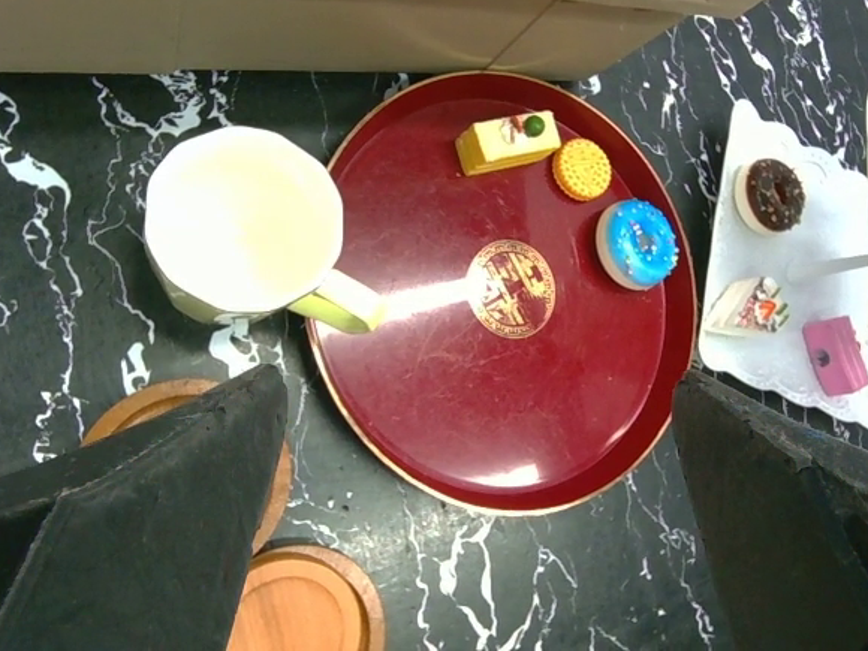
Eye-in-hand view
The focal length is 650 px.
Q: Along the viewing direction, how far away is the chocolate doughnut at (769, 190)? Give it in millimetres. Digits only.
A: 556
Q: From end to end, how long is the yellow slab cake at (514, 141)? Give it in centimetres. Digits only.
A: 7.0
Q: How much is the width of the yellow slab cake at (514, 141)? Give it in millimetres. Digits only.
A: 33
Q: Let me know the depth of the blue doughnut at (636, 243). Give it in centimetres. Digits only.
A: 48.0
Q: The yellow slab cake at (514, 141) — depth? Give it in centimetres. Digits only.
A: 43.4
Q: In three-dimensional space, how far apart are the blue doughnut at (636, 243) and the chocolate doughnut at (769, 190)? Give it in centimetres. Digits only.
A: 16.3
